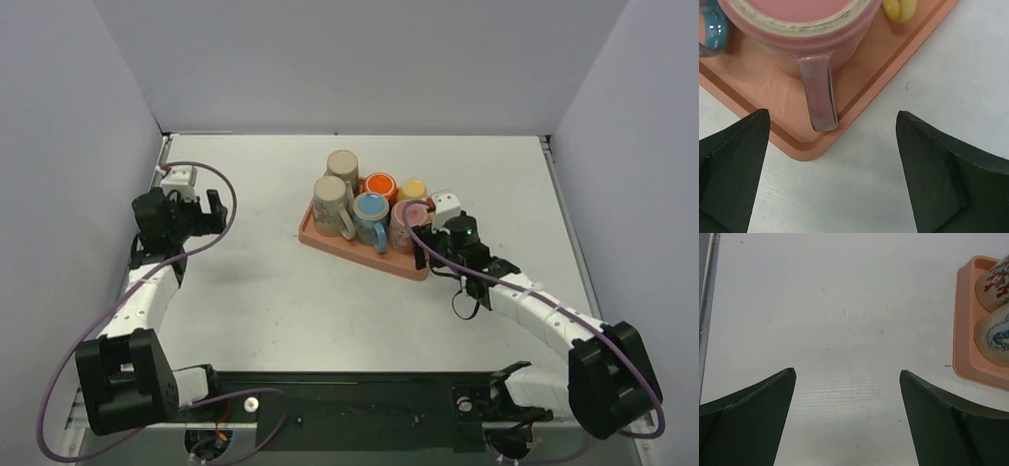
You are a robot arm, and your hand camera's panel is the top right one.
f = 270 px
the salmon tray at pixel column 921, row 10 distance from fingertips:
14.9 centimeters
